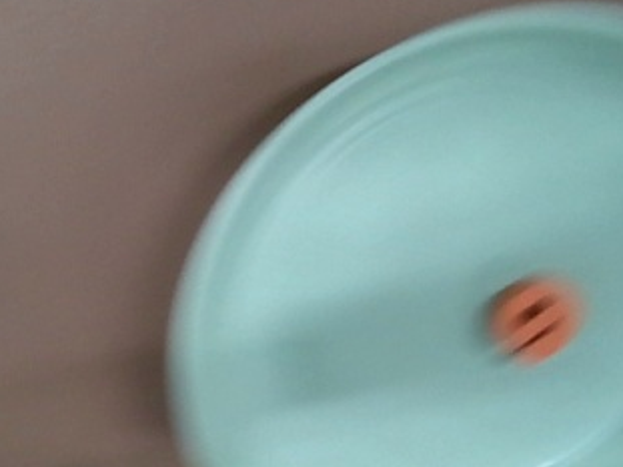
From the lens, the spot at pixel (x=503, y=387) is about 26 centimetres away.
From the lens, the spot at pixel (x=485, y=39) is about 22 centimetres away.
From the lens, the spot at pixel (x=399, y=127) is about 23 centimetres away.
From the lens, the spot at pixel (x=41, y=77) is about 22 centimetres away.
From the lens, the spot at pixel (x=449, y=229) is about 24 centimetres away.
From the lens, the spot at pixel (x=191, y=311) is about 22 centimetres away.
